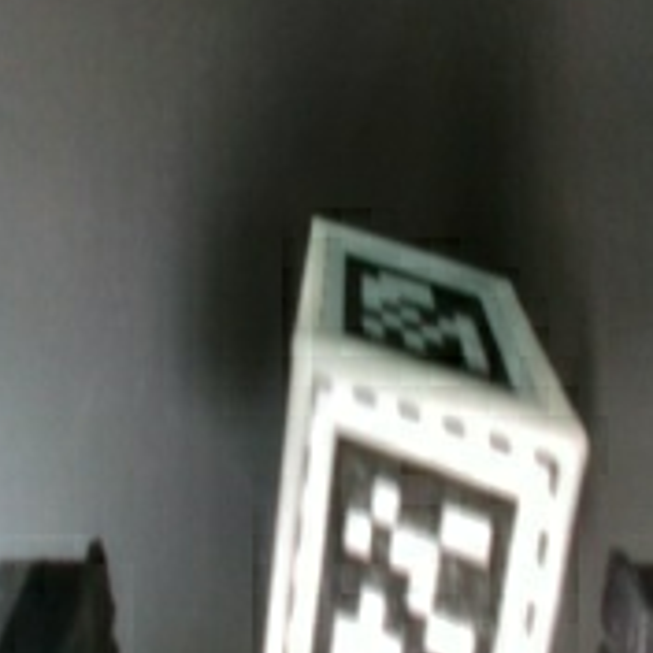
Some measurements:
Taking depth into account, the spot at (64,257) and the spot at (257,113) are 34 mm apart.
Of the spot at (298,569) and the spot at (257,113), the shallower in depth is the spot at (298,569).
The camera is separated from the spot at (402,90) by 86 mm.
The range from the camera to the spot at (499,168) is 87 mm.
